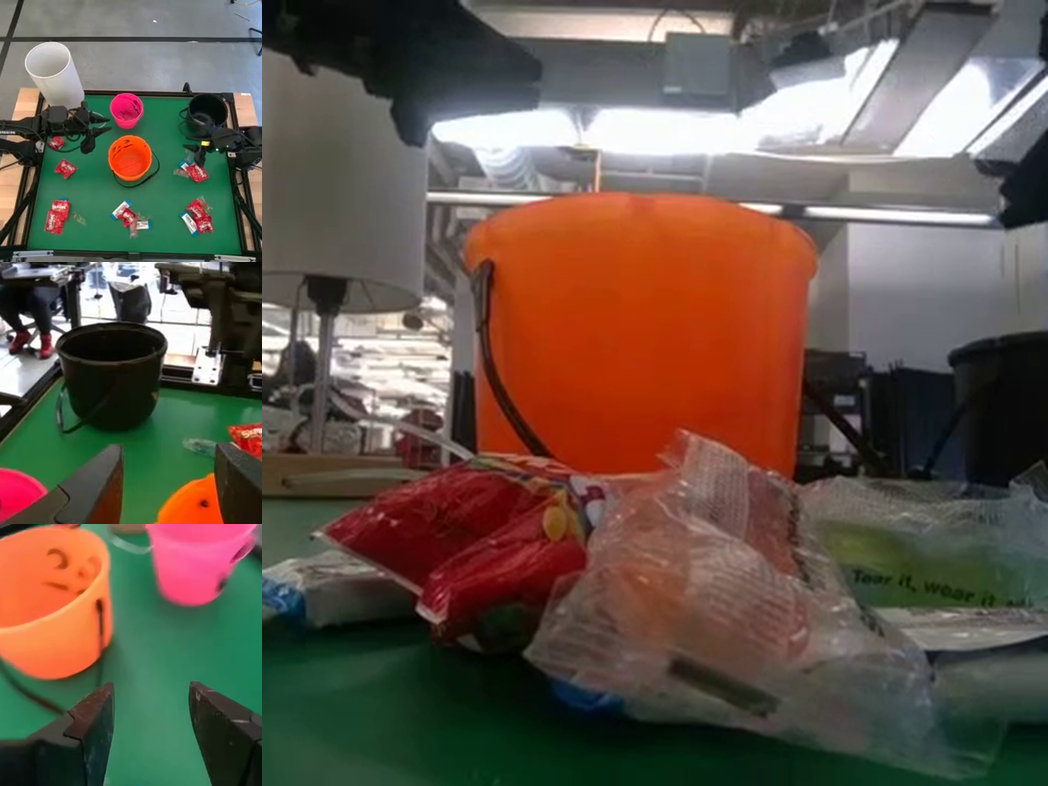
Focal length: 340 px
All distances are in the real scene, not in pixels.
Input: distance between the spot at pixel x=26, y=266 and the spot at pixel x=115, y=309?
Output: 1.22 metres
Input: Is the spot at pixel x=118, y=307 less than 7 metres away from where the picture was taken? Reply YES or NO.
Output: YES
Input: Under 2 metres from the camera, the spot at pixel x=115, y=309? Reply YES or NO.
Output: NO
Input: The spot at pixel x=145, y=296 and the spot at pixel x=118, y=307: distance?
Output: 0.28 metres
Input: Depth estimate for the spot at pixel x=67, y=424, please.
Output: 0.58 metres
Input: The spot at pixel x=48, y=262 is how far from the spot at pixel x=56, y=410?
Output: 1.71 metres
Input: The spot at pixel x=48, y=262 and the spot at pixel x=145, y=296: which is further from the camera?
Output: the spot at pixel x=145, y=296
